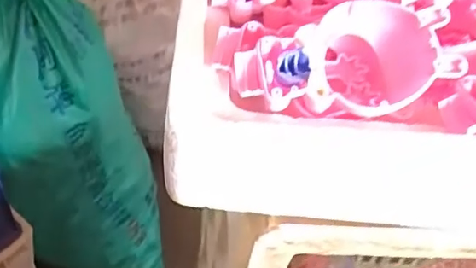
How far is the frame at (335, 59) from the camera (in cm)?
26.6
